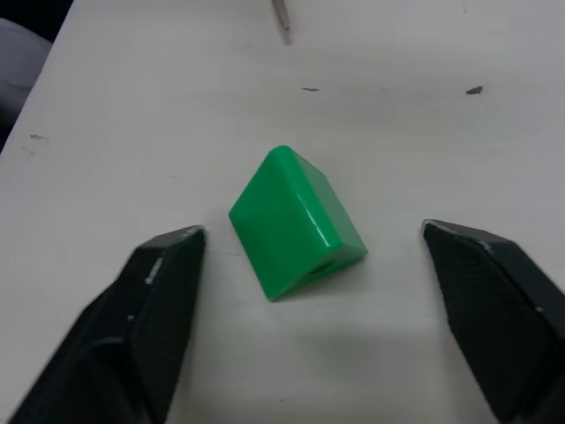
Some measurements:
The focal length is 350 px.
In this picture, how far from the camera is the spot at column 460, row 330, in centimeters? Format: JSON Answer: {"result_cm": 8.2}
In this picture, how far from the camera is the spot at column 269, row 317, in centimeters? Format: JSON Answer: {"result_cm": 9.2}
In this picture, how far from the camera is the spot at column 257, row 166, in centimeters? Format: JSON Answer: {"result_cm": 11.2}
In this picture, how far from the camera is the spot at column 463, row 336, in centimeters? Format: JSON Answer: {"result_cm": 8.0}
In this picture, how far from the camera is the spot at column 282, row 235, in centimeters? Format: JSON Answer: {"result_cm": 8.5}
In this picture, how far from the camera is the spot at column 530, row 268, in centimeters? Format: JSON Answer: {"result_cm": 6.5}
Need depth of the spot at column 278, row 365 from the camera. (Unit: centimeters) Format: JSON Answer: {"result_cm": 8.6}
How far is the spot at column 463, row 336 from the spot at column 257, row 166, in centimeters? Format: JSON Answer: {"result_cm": 7.4}
